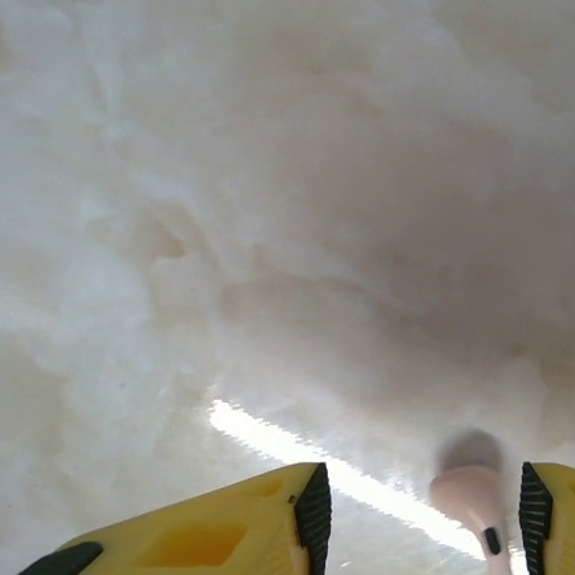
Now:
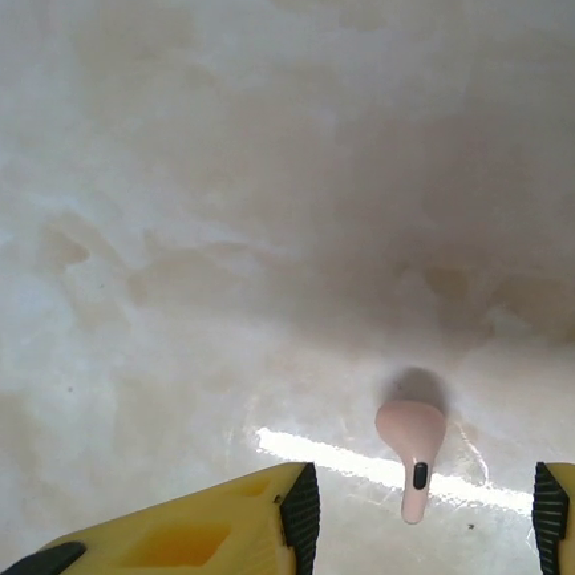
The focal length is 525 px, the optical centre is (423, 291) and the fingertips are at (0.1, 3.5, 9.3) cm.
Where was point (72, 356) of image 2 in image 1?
[135, 352]
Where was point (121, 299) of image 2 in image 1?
[209, 307]
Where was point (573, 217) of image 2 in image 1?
out of view
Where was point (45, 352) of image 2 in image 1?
[107, 341]
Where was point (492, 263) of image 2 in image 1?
out of view
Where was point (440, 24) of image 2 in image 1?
out of view
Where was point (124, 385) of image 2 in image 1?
[184, 394]
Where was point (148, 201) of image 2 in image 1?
[269, 215]
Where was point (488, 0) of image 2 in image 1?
out of view
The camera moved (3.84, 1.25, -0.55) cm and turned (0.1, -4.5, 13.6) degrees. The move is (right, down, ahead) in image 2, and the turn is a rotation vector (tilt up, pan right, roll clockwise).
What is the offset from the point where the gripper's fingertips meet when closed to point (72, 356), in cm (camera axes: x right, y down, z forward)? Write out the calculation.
Match in image 1: (135, 352)
Lens distortion: small
Without the rotation = (135, 352) rotated by (-0.1, 4.5, -13.6) degrees = (207, 409)
Shift in x = 207 - 72 = 135 px
Pixels from centre = 207 - 423 = -216 px
Depth = (focal length · move right - pixels from centre · move ahead) / shift = (525 · 3.84 - (-216) · (-0.55)) / 135 = (2016 - 118.8) / 135 = 1897.2 / 135 = 14.1 cm
Right of the camera ≈ -9.6 cm
Down from the camera ≈ 1.8 cm
From the fingertips = (right, down, depth) - fingertips = (-9.6, 1.8, 14.1) - (0.1, 3.5, 9.3) = (-9.7, -1.7, 4.8) cm
Would the fingertips close on that exact spot? no
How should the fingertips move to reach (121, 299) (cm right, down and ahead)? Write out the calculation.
Match in image 1: (209, 307)
Lens distortion: small
Without the rotation = (209, 307) rotated by (-0.1, 4.5, -13.6) degrees = (265, 351)
Shift in x = 265 - 121 = 144 px
Pixels from centre = 265 - 423 = -158 px
Depth = (focal length · move right - pixels from centre · move ahead) / shift = (525 · 3.84 - (-158) · (-0.55)) / 144 = (2016 - 86.9) / 144 = 1929.1 / 144 = 13.4 cm
Right of the camera = (x - centre x) · depth / focal length = (121 - 423) · 13.4 / 525 = -7.7 cm
Down from the camera = (y - centre y) · depth / focal length = (299 - 291) · 13.4 / 525 = 0.2 cm
From the fingertips = (right, down, depth) - fingertips = (-7.7, 0.2, 13.4) - (0.1, 3.5, 9.3) = (-7.8, -3.3, 4.1) cm
Would the fingertips close on that exact spot? no
